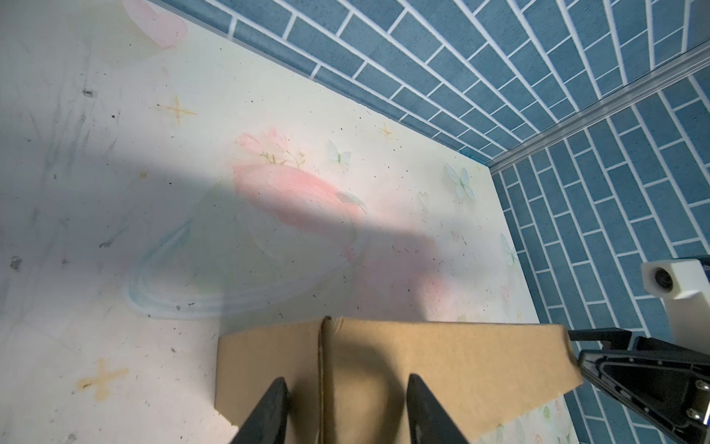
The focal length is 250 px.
camera-to-surface at (484, 424) distance - 12.3 centimeters.
farther object (the surface at (257, 284) | the surface at (301, 358)) - The surface at (257, 284).
estimated depth of the surface at (634, 103) - 57.2 centimeters.
